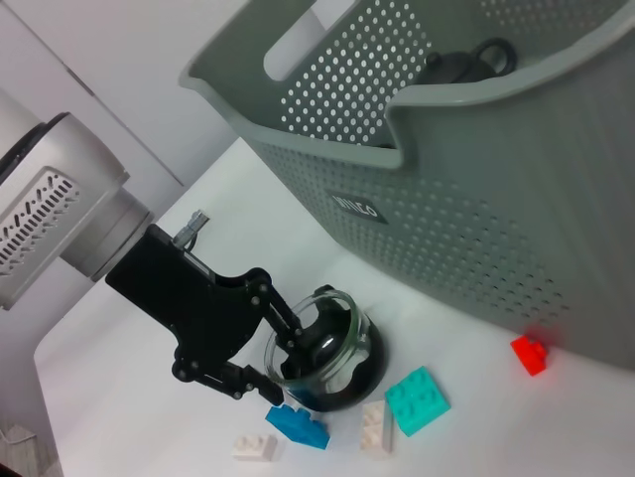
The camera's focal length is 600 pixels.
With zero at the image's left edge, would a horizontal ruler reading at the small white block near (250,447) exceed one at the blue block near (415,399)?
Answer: no
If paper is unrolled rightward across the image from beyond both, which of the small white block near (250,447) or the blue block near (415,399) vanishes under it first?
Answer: the small white block
